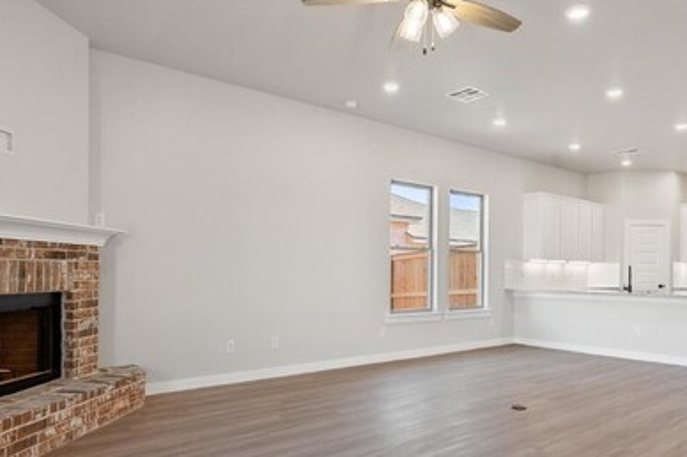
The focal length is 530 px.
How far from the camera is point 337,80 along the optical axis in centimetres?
546

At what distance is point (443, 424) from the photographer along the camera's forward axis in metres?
3.97

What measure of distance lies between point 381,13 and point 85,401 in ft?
11.5

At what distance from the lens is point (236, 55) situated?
4.95 metres

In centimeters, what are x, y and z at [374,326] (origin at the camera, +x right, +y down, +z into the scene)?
(40, 126, 663)

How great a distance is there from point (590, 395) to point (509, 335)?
3.59 meters

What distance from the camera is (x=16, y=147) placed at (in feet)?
13.0

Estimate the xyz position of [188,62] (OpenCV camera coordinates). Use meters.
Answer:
(-1.40, -1.50, 5.16)

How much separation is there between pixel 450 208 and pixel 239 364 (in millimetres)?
3840

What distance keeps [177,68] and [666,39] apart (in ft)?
14.1

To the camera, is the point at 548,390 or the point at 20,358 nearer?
the point at 20,358

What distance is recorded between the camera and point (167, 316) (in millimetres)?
5103

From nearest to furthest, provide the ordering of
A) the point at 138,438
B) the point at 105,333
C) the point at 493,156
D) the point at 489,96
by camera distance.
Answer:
the point at 138,438
the point at 105,333
the point at 489,96
the point at 493,156

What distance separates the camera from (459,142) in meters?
7.80

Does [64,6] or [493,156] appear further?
[493,156]

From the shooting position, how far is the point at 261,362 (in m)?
5.65

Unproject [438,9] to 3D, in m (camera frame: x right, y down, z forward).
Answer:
(0.54, -1.21, 3.06)

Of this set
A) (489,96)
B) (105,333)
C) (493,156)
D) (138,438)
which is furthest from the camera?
(493,156)

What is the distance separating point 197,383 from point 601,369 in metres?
4.64

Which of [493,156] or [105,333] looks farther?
[493,156]

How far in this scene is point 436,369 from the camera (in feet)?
20.3

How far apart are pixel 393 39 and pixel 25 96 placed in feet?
8.81

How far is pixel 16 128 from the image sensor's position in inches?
156
